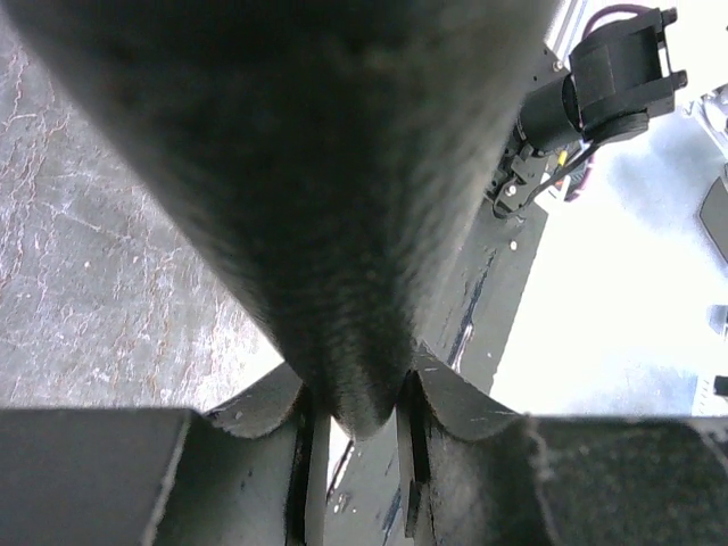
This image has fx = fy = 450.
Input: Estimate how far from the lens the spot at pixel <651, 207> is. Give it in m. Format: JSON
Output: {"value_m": 0.583}
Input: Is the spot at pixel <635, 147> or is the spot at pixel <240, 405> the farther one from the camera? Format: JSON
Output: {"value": "spot at pixel <635, 147>"}
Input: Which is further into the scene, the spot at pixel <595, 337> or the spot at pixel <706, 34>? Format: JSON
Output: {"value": "spot at pixel <595, 337>"}
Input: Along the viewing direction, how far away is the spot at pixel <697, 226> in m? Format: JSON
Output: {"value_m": 0.641}
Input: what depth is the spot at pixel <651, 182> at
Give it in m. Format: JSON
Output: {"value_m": 0.588}
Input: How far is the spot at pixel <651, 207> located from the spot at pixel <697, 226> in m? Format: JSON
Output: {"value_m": 0.122}
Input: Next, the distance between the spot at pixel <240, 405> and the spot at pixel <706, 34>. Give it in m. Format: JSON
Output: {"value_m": 0.402}
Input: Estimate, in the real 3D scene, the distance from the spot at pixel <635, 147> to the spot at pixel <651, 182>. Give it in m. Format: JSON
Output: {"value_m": 0.054}
